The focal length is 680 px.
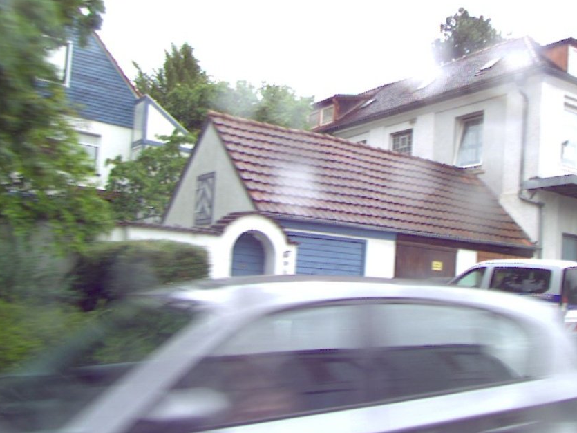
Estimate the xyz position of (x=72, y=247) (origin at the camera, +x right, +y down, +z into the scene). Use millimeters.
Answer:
(-2469, 354, 7935)

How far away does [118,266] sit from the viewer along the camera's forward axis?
8.07 meters

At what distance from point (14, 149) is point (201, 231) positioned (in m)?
3.58

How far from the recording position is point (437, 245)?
16.9 meters

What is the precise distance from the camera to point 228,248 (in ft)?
41.5

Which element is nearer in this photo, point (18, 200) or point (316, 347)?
point (316, 347)

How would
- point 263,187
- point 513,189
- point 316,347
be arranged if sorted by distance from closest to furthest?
1. point 316,347
2. point 263,187
3. point 513,189

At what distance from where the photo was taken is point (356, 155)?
18.1 meters

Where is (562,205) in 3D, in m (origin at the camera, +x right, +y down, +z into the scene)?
(8.05, -0.31, 19.72)

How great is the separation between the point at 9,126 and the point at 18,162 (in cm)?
67

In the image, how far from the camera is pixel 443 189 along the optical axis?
1900 centimetres

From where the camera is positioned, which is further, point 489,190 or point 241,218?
point 489,190

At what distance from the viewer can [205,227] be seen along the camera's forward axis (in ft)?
41.3

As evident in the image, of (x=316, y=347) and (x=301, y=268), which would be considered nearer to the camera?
(x=316, y=347)

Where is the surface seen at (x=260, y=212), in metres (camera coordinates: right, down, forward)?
(-0.55, -0.07, 14.02)

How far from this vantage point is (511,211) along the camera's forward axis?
1842 centimetres

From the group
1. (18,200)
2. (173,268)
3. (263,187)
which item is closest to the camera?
(18,200)

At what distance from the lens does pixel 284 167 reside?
626 inches

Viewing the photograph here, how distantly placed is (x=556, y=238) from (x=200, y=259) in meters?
12.0

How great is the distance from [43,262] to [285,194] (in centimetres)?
706

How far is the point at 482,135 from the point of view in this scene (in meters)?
19.7

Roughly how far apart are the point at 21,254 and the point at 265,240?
5.46 metres

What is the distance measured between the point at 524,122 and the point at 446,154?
121 inches
